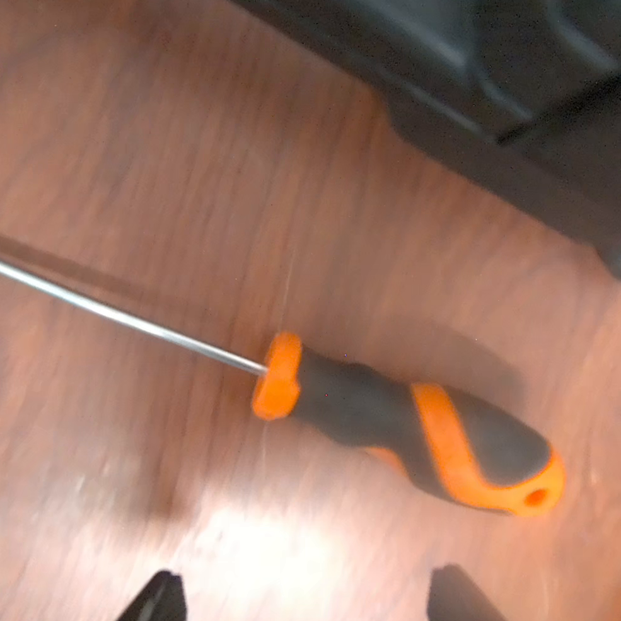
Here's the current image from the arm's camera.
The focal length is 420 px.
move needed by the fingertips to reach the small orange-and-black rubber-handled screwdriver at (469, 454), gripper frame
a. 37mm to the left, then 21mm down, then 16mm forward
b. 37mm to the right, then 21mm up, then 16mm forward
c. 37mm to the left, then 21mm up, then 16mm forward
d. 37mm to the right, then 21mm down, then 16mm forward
b

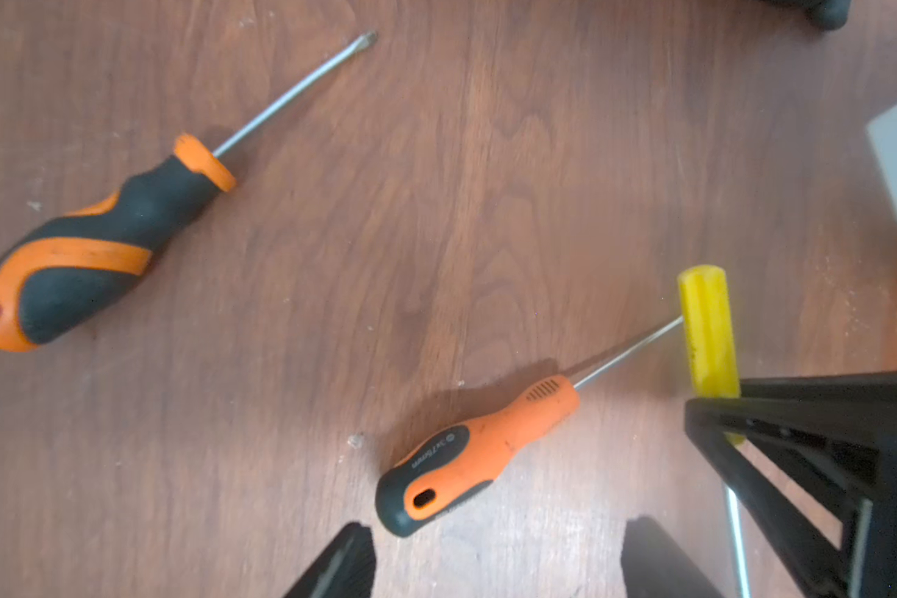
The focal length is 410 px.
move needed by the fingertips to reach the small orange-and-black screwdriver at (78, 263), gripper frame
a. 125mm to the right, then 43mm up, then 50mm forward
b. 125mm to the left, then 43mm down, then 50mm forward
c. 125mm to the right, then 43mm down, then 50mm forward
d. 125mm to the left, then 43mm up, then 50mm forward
d

